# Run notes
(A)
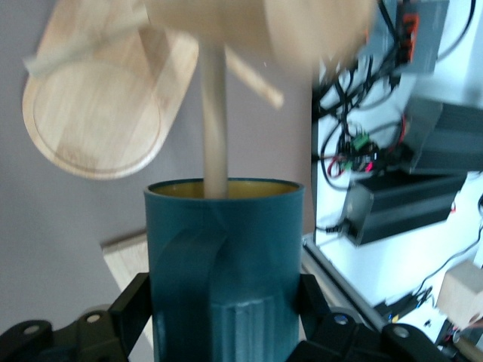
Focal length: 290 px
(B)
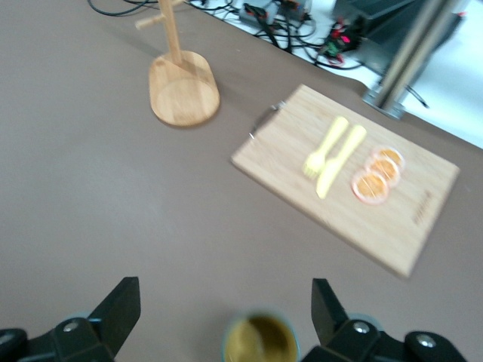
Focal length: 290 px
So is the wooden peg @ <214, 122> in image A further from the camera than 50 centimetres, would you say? No.
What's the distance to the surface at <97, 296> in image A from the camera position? Around 42.3 centimetres.
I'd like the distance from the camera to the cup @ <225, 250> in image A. Around 10.9 centimetres.
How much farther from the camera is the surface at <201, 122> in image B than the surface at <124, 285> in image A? 15.2 centimetres.
